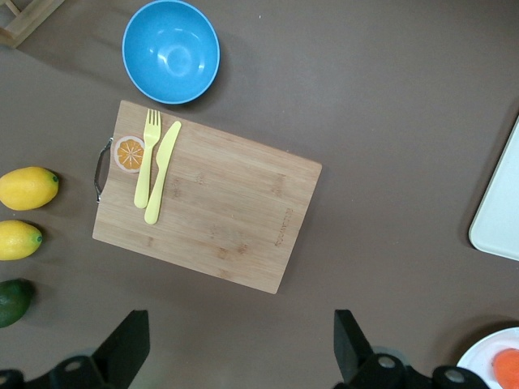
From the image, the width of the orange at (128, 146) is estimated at 4.5 cm.
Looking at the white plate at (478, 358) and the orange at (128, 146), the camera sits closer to the orange.
